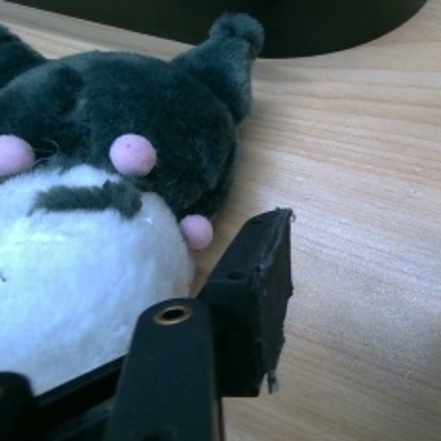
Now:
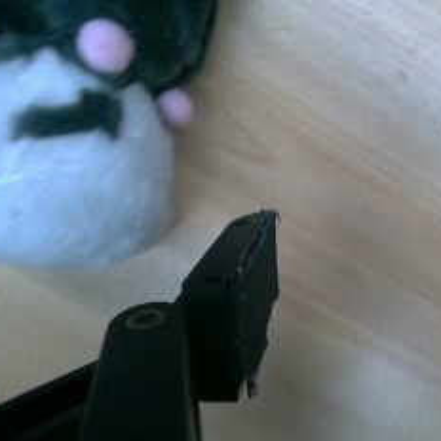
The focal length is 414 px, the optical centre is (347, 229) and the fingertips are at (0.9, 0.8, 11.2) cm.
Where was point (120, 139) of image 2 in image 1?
[131, 220]
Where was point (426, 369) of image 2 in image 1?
out of view
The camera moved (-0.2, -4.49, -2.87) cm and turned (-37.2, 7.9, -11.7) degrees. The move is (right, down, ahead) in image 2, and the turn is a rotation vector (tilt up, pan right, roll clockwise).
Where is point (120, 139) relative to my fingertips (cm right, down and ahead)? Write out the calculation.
Same point in image 1: (131, 220)
Lens distortion: small
With the camera's turn undone = (131, 220) rotated by (37.2, -7.9, 11.7) degrees = (1, -202)
Disparity in y = -202 - 139 = -341 px
Pixels from centre = -202 - 229 = -431 px
Depth = (focal length × move down - pixels from centre × move ahead) / disparity = (414 × (-4.49) - (-431) × (-2.87)) / (-341) = (-1858.86 - 1236.97) / (-341) = -3095.83 / (-341) = 9.1 cm
Right of the camera = (x - centre x) × depth / focal length = (120 - 347) × 9.1 / 414 = -5.0 cm
Down from the camera = (y - centre y) × depth / focal length = (139 - 229) × 9.1 / 414 = -2.0 cm
From the fingertips = (right, down, depth) - fingertips = (-5.0, -2.0, 9.1) - (0.9, 0.8, 11.2) = (-5.9, -2.8, -2.1) cm
If I closed now, would that point be between the fingertips? no
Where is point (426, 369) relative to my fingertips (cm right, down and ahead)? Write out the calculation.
Same point in image 1: out of view, so can't triangulate
Estimated depth ≈ 15.3 cm
Right of the camera = (x - centre x) × depth / focal length = (426 - 347) × 15.3 / 414 = 2.9 cm
Down from the camera = (y - centre y) × depth / focal length = (369 - 229) × 15.3 / 414 = 5.2 cm
From the fingertips = (right, down, depth) - fingertips = (2.9, 5.2, 15.3) - (0.9, 0.8, 11.2) = (2.0, 4.4, 4.1) cm
If I closed now, would that point be between the fingertips? no
